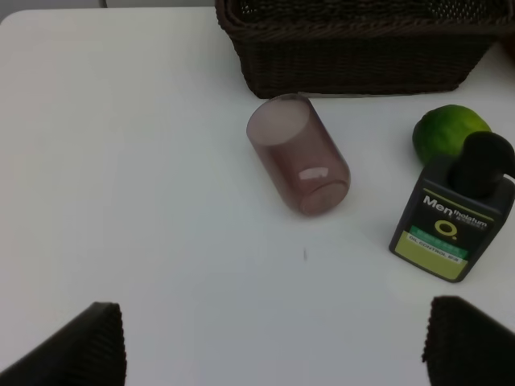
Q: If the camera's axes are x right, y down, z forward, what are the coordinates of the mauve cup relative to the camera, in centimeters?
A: (3.4, -2.9, 40.5)
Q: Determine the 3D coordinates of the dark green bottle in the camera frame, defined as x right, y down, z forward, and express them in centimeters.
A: (13.4, 0.4, 33.0)
